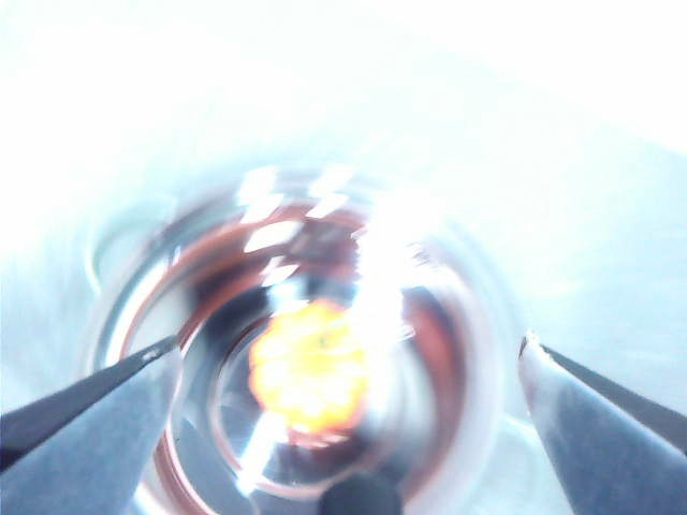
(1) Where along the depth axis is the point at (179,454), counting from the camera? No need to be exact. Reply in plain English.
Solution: The point at (179,454) lies at roughly 30 centimeters from the camera.
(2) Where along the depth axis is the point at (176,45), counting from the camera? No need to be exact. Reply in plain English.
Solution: The point at (176,45) lies at roughly 56 centimeters from the camera.
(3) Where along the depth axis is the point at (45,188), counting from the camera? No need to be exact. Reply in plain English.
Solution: The point at (45,188) lies at roughly 46 centimeters from the camera.
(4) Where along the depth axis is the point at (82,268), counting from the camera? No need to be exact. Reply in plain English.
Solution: The point at (82,268) lies at roughly 42 centimeters from the camera.
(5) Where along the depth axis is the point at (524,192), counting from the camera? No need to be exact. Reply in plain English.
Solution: The point at (524,192) lies at roughly 49 centimeters from the camera.
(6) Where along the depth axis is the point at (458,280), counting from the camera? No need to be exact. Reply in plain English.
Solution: The point at (458,280) lies at roughly 31 centimeters from the camera.
